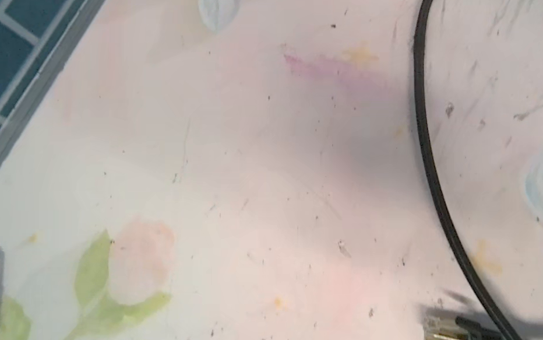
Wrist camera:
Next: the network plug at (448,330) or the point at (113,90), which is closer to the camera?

the network plug at (448,330)

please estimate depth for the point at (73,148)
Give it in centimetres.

28.0 centimetres

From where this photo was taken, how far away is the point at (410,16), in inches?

9.6 inches

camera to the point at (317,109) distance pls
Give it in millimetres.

245 millimetres

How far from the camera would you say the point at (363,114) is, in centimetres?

23.8 centimetres

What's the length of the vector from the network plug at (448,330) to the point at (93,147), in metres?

0.238 metres

